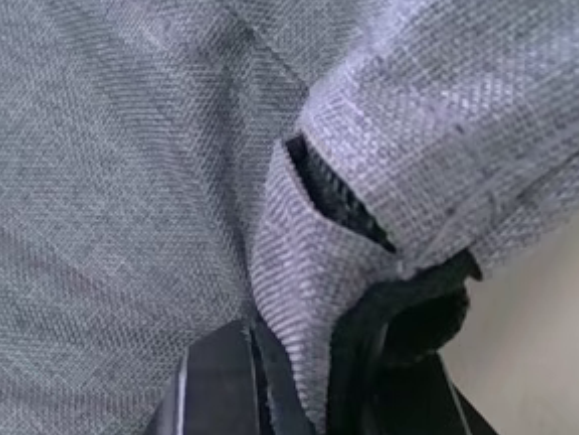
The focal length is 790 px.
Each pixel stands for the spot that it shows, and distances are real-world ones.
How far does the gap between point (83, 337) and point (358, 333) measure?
4.5cm

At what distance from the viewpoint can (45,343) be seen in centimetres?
9.8

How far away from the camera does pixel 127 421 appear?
95mm

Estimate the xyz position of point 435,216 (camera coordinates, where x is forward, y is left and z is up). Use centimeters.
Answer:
(6.3, -1.1, 0.0)

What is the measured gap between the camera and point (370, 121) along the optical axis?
0.210 feet

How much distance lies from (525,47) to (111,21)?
0.191 feet

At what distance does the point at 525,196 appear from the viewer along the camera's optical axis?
2.58 inches

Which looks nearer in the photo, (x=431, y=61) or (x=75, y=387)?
(x=431, y=61)

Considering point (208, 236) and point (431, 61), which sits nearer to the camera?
point (431, 61)

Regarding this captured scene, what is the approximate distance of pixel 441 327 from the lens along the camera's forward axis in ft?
0.235

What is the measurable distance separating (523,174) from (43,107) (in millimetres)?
66

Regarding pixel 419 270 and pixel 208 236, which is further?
pixel 208 236

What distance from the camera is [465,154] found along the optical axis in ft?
0.204

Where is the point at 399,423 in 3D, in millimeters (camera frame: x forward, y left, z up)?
(64, -9, -17)

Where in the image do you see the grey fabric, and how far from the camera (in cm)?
(441,125), 6.2 cm

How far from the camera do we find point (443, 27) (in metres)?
0.065

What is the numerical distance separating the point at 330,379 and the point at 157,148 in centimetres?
4.3

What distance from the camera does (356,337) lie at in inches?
2.63
